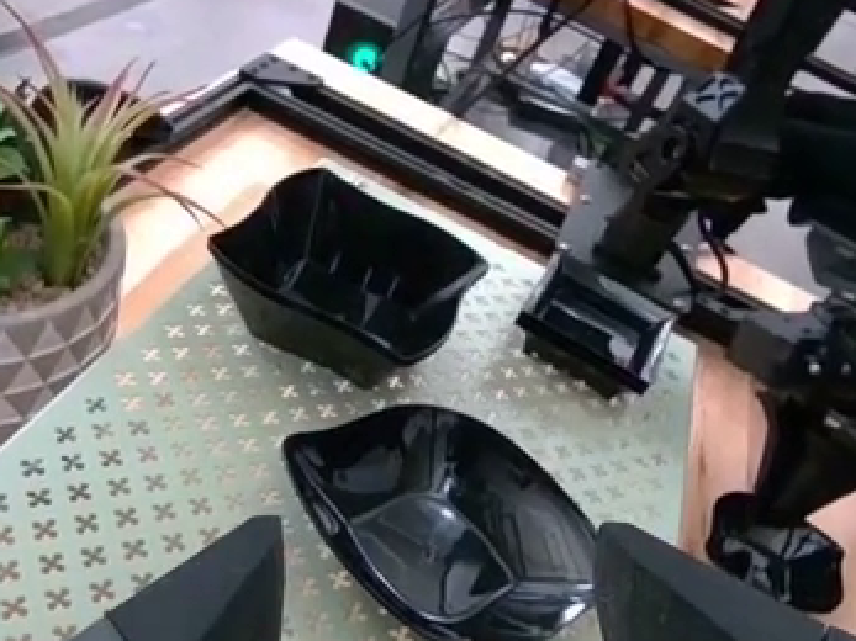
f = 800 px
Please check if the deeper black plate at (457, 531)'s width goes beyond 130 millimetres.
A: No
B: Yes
A
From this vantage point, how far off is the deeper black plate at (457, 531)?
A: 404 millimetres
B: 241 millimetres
B
